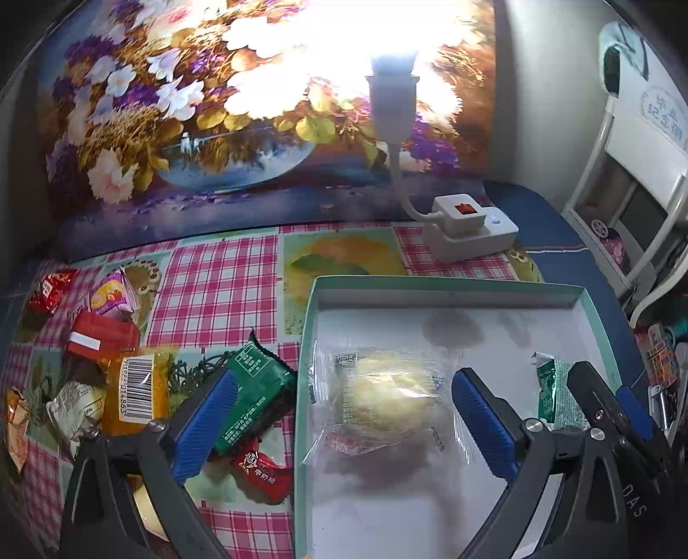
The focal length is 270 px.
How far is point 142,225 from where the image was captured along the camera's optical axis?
24.0 centimetres

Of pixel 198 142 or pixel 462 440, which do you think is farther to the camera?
pixel 198 142

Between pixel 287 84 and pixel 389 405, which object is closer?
pixel 389 405

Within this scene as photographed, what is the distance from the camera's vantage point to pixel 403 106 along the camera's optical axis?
13.8cm

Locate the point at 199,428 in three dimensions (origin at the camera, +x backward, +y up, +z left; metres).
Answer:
(-0.070, -0.044, 0.047)

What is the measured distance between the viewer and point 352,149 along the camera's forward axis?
0.761 ft

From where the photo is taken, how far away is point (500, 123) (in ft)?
0.97

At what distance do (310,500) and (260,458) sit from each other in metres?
0.04

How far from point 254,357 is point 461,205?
0.22 meters

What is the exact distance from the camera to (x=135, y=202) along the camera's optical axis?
0.727 ft

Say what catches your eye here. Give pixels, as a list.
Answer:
- clear bun packet (387, 400)

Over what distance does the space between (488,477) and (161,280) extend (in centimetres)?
33.8

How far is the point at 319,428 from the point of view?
15.6 cm

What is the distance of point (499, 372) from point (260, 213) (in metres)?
0.27

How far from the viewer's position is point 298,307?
215mm

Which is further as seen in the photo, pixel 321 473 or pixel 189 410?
pixel 321 473

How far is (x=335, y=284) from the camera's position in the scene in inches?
7.68

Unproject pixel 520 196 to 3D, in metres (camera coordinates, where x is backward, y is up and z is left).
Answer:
(-0.360, 0.172, -0.310)
